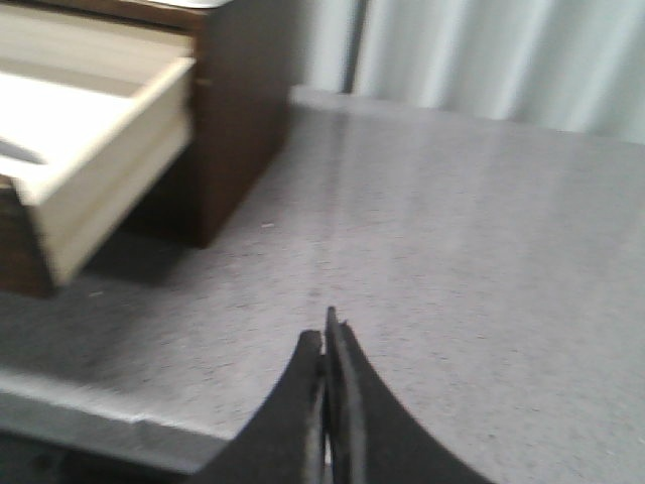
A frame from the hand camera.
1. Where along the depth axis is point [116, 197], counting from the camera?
31.8 cm
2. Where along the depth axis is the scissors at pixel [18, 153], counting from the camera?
35.3 cm
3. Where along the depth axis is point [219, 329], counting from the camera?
38.8 cm
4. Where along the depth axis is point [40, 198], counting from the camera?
24.8 cm
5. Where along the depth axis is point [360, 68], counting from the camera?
80.1 cm
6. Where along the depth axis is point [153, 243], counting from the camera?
46.3 cm
